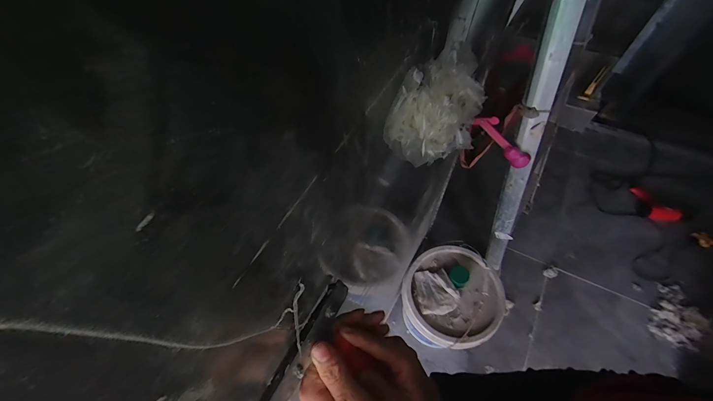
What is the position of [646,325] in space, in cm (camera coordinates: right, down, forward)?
(124.3, 53.4, 129.5)

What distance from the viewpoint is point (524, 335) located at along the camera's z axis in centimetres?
137.8

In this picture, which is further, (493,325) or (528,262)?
(528,262)

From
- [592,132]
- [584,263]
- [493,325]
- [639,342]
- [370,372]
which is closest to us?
[370,372]

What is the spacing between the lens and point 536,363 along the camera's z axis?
1.310 m

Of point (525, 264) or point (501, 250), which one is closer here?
point (501, 250)

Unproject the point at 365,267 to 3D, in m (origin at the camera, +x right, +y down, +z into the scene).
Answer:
(0.034, 0.263, 1.190)

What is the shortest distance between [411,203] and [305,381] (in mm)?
1054

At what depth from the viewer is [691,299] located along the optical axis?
1.313 meters

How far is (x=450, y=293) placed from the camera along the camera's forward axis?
110.1cm

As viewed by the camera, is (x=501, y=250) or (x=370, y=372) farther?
(x=501, y=250)

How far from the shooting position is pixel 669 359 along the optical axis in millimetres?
1218

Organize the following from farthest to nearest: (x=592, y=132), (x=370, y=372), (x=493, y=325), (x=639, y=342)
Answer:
(x=592, y=132) > (x=639, y=342) > (x=493, y=325) > (x=370, y=372)

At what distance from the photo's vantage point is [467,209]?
1743mm

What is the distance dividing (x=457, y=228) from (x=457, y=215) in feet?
0.253

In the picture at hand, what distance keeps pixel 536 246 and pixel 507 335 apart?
508mm

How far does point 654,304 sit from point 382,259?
4.045ft

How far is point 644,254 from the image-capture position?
1.462 meters

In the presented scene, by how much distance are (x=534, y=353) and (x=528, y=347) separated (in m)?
0.033

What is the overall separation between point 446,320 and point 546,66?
83.3cm

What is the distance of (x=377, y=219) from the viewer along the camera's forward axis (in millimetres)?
1231

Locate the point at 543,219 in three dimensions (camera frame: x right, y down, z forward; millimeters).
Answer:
(1029, 107, 1660)

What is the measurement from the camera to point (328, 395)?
9.84 inches
